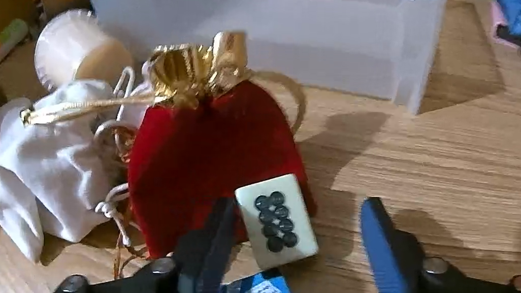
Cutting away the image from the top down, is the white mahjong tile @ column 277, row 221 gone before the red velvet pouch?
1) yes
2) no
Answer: 2)
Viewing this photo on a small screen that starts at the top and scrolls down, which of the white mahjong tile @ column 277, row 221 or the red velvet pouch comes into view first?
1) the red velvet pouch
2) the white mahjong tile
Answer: 1)
